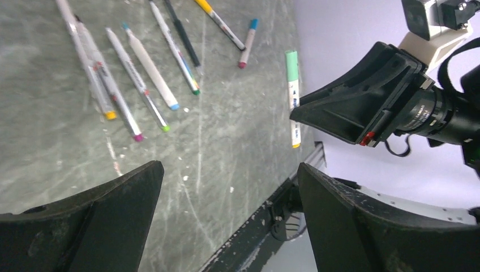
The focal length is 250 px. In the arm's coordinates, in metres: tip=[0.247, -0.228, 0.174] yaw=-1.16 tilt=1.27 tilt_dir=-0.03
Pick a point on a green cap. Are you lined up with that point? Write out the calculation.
Green cap: pixel (290, 54)
Spot straight below the gripper: (99, 168)
Offset right in the image ≈ 0.094 m
Offset up in the image ≈ 0.113 m
Image right, in the arm's axes = (cos(yaw), sin(yaw)) = (cos(-1.16), sin(-1.16)) = (0.399, -0.917)
Image up, in the arm's axes = (-sin(yaw), cos(yaw)) = (0.917, 0.399)
Move = offset right × image right + offset up × image up = 0.094 × (0.399, -0.917) + 0.113 × (0.917, 0.399) = (0.141, -0.041) m
New position = tip + move = (0.247, -0.228) + (0.141, -0.041) = (0.388, -0.269) m
Length of the move = √(0.141² + (-0.041)²) = 0.147 m
Lined up (within 0.02 m)? 0.147 ≥ 0.02, so no
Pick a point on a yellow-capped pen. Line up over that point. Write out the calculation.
Yellow-capped pen: pixel (225, 29)
Spot straight below the gripper: (99, 168)
Offset right in the image ≈ 0.174 m
Offset up in the image ≈ 0.238 m
Image right, in the arm's axes = (cos(yaw), sin(yaw)) = (cos(-1.16), sin(-1.16)) = (0.399, -0.917)
Image up, in the arm's axes = (-sin(yaw), cos(yaw)) = (0.917, 0.399)
Move = offset right × image right + offset up × image up = 0.174 × (0.399, -0.917) + 0.238 × (0.917, 0.399) = (0.288, -0.065) m
New position = tip + move = (0.247, -0.228) + (0.288, -0.065) = (0.535, -0.293) m
Length of the move = √(0.288² + (-0.065)²) = 0.295 m
Already lined up (within 0.02 m)? 0.295 ≥ 0.02, so no
